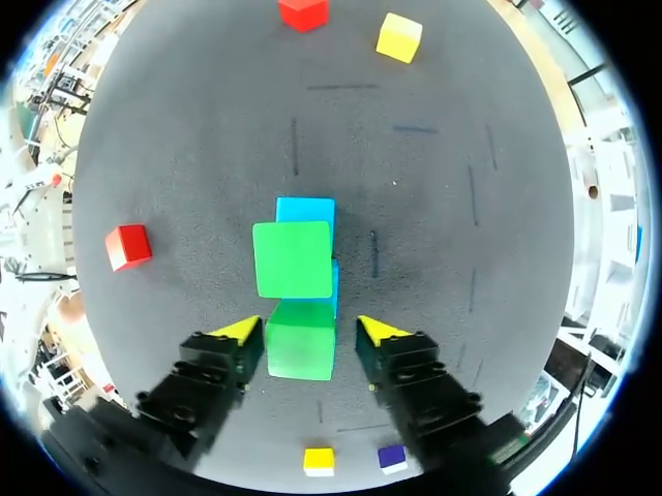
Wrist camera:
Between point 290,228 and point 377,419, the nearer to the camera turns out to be point 290,228.
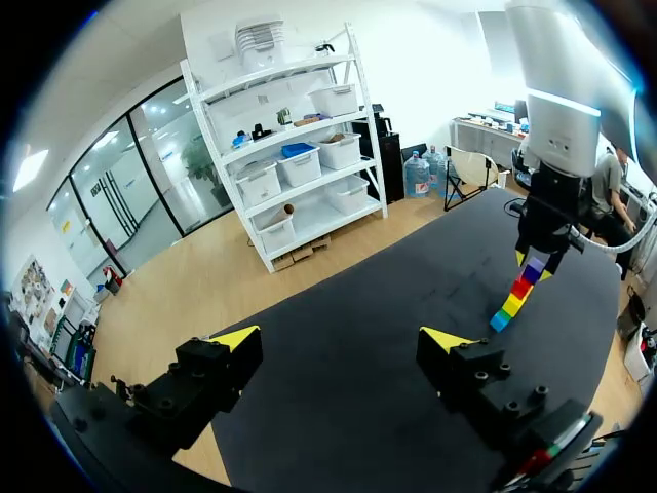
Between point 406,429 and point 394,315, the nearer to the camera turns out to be point 406,429.
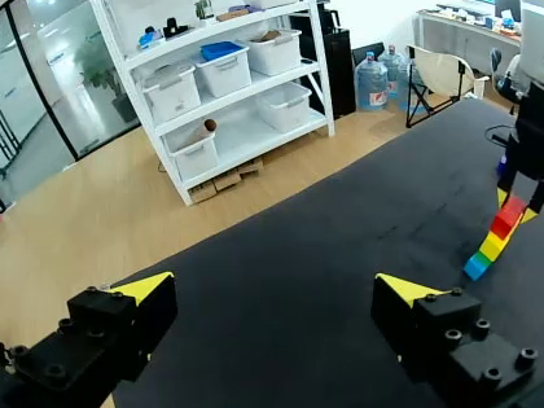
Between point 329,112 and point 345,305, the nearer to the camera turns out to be point 345,305.
